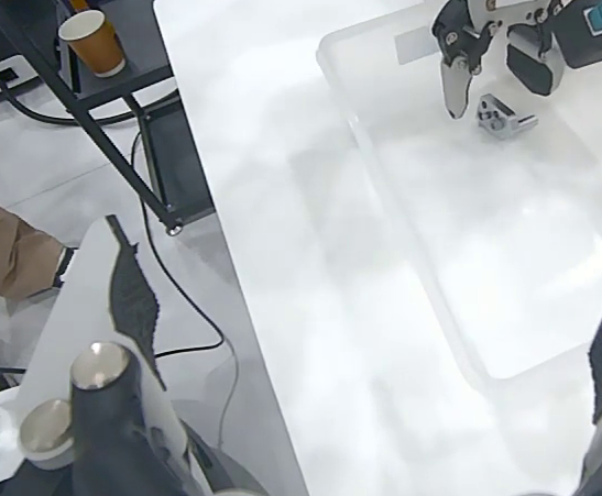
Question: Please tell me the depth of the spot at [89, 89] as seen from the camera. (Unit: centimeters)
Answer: 96.7

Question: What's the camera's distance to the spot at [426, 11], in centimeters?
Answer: 40.4

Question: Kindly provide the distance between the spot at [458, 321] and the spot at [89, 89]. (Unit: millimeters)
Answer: 833

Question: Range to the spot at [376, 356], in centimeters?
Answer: 36.3

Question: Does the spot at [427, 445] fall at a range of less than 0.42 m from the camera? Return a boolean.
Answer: true

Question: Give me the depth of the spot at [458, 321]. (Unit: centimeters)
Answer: 35.6

